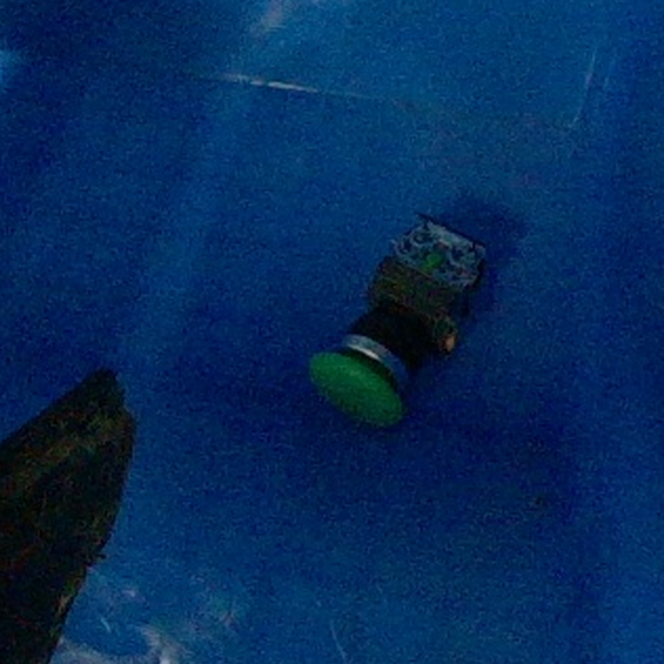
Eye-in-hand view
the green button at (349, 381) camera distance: 29 centimeters
